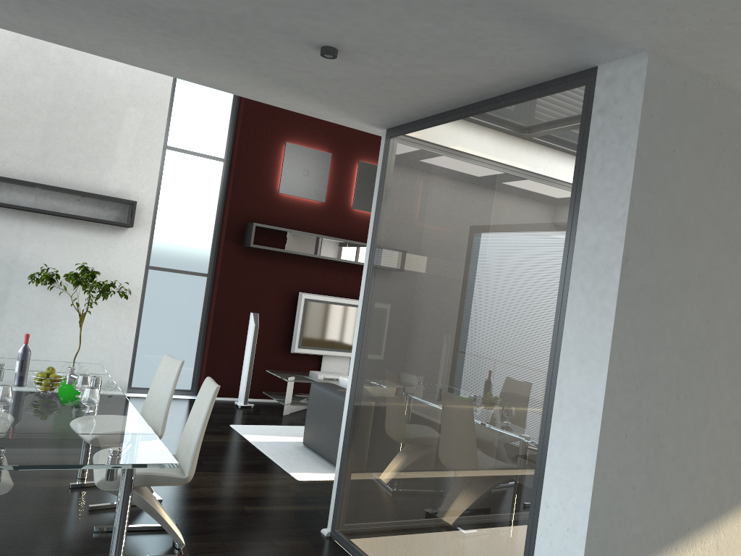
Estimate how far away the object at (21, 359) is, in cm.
399.3
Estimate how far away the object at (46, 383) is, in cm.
389.0
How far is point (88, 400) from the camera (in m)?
3.536
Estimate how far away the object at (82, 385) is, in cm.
393.2
